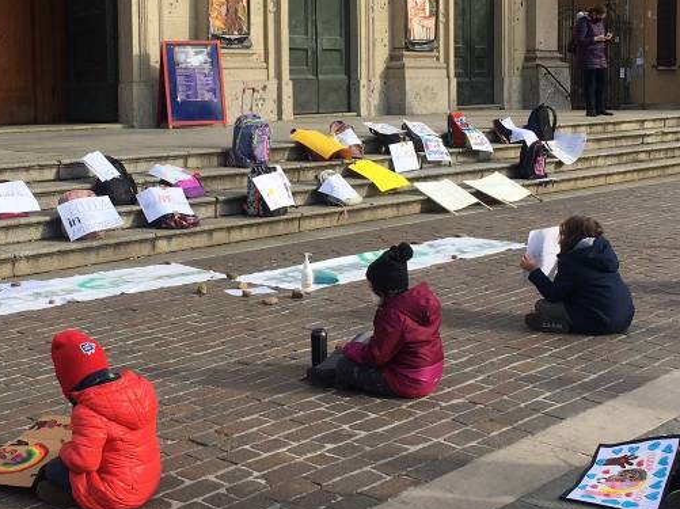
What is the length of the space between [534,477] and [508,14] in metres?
18.4

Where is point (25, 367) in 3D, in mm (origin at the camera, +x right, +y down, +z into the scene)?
(-1844, 660, 6373)

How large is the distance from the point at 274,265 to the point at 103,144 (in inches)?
154

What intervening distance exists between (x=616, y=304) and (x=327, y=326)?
6.24ft

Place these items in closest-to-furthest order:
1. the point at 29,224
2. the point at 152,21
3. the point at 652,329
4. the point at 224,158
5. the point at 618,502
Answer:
the point at 618,502, the point at 652,329, the point at 29,224, the point at 224,158, the point at 152,21

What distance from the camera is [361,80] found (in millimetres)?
18791

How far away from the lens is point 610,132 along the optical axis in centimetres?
1818

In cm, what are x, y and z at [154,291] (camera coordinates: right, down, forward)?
(-145, 28, 850)

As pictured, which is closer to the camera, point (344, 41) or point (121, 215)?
point (121, 215)

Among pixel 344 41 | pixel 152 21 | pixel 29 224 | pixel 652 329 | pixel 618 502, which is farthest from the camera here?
pixel 344 41

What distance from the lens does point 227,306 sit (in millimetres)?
8066

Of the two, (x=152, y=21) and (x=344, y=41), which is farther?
(x=344, y=41)

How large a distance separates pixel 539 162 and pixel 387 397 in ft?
30.6

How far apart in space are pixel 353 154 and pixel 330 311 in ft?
18.6

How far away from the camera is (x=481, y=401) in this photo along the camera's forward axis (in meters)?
5.93

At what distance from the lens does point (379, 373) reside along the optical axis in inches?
232

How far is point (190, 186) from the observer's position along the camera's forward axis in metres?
11.1

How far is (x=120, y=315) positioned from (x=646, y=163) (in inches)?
456

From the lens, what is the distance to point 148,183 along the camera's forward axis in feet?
35.9

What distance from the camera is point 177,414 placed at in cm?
557

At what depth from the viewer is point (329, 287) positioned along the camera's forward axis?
8.79m

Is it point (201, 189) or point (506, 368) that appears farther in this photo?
point (201, 189)

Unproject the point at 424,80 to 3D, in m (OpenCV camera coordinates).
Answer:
(1.49, -3.09, 19.41)
